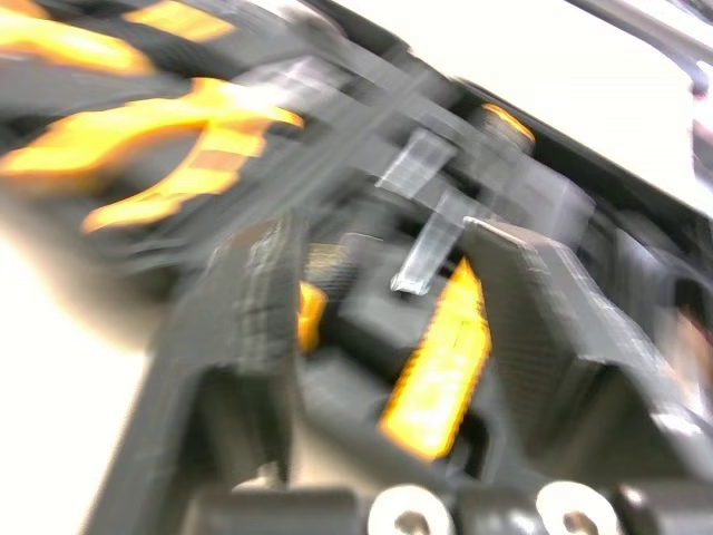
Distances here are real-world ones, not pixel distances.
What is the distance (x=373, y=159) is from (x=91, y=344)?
143 mm

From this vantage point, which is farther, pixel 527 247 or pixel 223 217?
pixel 223 217

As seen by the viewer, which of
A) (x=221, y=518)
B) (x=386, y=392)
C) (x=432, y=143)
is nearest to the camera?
(x=221, y=518)

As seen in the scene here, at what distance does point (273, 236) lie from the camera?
0.249 ft

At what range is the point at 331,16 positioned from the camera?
0.938 feet

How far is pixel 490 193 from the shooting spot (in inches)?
8.48

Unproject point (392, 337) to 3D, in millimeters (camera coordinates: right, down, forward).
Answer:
(12, 24, 144)

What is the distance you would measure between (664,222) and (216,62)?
0.261 metres

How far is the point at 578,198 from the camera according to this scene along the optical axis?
0.771 feet

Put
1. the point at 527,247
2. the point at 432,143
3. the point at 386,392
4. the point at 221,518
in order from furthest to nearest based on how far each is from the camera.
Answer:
1. the point at 432,143
2. the point at 386,392
3. the point at 527,247
4. the point at 221,518

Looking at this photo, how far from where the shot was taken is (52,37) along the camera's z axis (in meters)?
0.167

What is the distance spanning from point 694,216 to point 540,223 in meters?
0.091

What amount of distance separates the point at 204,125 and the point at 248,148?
2.2 cm

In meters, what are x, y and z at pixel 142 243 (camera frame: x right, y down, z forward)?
(-0.066, -0.006, 0.133)

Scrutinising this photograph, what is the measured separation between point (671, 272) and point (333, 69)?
20.8 centimetres

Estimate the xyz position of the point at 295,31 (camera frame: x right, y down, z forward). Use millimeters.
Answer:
(-37, -142, 264)

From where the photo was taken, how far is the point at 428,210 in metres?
0.191

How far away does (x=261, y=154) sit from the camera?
0.186 m

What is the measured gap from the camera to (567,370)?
0.201 ft

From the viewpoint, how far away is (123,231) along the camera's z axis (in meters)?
0.132

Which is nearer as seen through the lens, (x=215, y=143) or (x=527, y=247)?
(x=527, y=247)

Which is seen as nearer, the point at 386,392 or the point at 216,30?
the point at 386,392

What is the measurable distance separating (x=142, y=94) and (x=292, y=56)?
10.0cm
